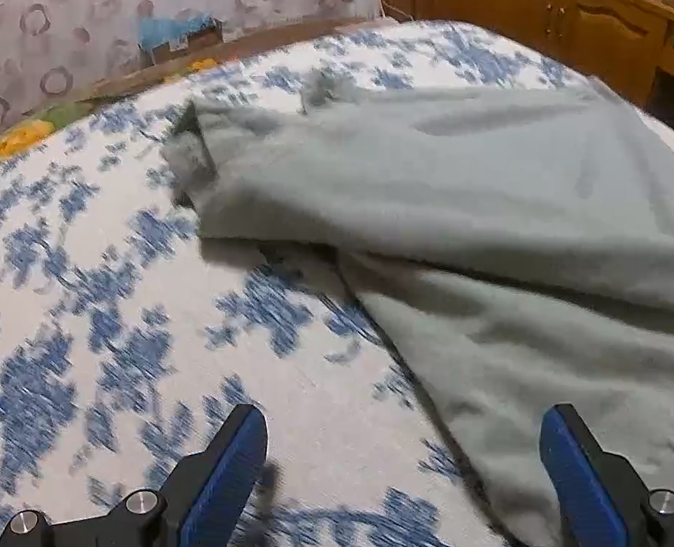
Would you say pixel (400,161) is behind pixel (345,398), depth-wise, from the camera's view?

yes

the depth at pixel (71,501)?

Around 0.120 m.

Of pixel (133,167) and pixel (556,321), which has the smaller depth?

Pixel (556,321) is nearer the lens.

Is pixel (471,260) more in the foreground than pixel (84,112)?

yes

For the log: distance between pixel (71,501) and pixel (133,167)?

Around 0.197 m, point to point.

